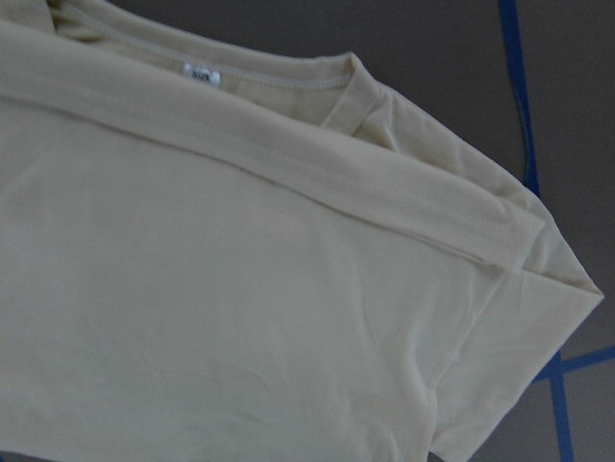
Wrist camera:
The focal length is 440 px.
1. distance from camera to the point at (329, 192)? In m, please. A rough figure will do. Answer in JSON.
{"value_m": 0.26}
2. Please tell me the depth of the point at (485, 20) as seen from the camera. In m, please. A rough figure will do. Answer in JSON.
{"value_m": 0.26}
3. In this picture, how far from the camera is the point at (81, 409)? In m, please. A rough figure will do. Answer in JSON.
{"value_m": 0.29}
